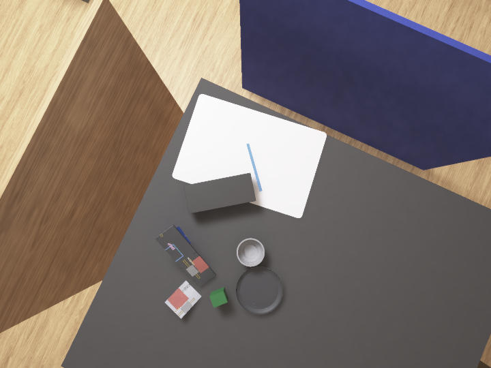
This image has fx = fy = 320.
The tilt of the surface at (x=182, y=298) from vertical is 72 degrees.
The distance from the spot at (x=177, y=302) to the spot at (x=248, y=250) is 26.6 cm.
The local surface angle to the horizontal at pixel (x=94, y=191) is 90 degrees.
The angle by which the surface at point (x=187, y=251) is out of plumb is 67 degrees.
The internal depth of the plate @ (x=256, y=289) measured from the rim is 1.0 cm.
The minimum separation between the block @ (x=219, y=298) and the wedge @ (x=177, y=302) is 3.2 cm.
